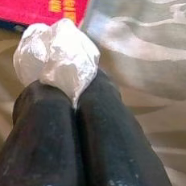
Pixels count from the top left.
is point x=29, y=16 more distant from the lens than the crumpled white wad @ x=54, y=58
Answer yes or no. yes
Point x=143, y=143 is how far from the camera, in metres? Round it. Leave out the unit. 0.07
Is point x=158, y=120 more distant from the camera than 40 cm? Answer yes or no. no
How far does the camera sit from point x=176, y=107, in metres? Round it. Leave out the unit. 0.19
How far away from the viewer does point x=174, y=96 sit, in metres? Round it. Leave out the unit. 0.19
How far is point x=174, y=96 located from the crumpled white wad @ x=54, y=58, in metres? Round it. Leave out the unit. 0.12
